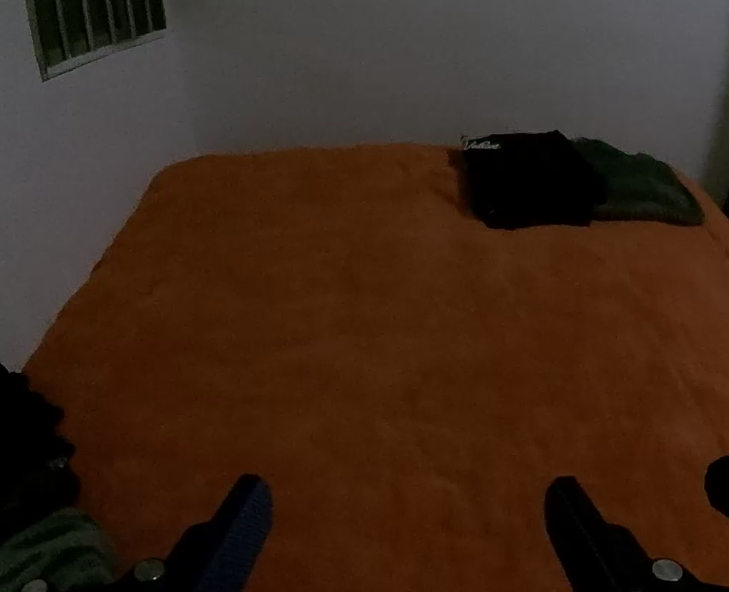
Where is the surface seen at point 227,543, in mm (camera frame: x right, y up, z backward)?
(-31, -52, -81)

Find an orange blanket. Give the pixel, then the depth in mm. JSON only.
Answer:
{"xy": [412, 377], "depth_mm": 459}

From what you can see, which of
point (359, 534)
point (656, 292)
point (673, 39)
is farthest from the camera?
point (673, 39)

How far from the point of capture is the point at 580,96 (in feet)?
3.340

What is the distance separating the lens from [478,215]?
0.734m

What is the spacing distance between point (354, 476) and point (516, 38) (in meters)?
1.080

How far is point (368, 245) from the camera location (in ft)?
2.170

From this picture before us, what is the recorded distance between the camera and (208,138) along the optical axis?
1196mm

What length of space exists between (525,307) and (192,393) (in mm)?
415

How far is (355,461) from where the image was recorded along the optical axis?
0.383 m

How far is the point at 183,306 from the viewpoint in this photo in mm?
565

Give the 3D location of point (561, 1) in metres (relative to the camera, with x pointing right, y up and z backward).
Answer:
(0.461, 0.768, -0.857)

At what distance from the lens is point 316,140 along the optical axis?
1.190 meters

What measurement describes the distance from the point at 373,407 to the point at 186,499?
0.672 feet

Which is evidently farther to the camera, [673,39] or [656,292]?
[673,39]

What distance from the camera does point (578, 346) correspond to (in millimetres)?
486

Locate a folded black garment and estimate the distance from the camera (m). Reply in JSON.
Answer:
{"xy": [531, 180], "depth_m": 0.763}

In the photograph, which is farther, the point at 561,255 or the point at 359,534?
the point at 561,255

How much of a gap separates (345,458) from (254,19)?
1.095 m
